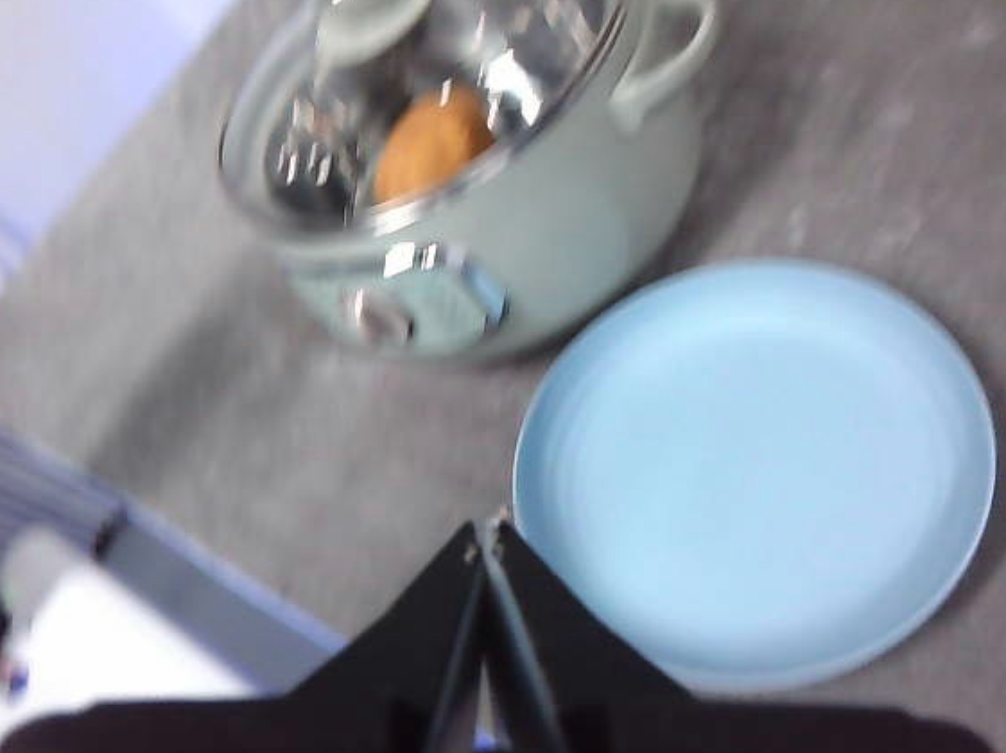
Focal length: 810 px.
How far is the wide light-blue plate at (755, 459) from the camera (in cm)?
36.2
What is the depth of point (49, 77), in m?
1.218
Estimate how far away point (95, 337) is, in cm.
67.2
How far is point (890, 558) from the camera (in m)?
0.319
